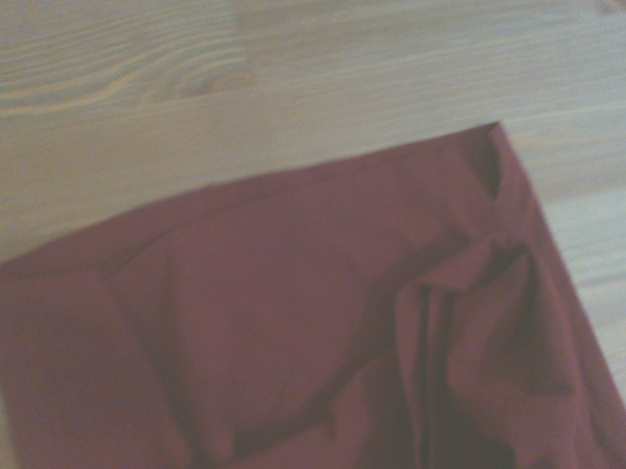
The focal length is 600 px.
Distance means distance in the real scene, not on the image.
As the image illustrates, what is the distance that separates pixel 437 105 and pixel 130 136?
0.149m

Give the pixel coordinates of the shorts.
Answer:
[321,324]

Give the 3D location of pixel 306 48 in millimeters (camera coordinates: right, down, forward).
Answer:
(-3, -92, 301)

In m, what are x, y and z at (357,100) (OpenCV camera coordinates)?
(0.022, -0.066, 0.299)

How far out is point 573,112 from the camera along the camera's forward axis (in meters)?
0.307

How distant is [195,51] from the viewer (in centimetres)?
29.6

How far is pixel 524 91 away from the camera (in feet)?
1.006

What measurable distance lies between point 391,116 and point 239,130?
74mm

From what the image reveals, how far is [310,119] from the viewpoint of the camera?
29.5 centimetres

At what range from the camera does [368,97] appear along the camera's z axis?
30.0 cm

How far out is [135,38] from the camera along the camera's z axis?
0.970 ft

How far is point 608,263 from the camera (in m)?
0.298

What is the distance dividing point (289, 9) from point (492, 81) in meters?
0.107

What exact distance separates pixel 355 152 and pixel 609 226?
0.425 feet

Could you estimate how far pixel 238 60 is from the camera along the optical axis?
297 mm
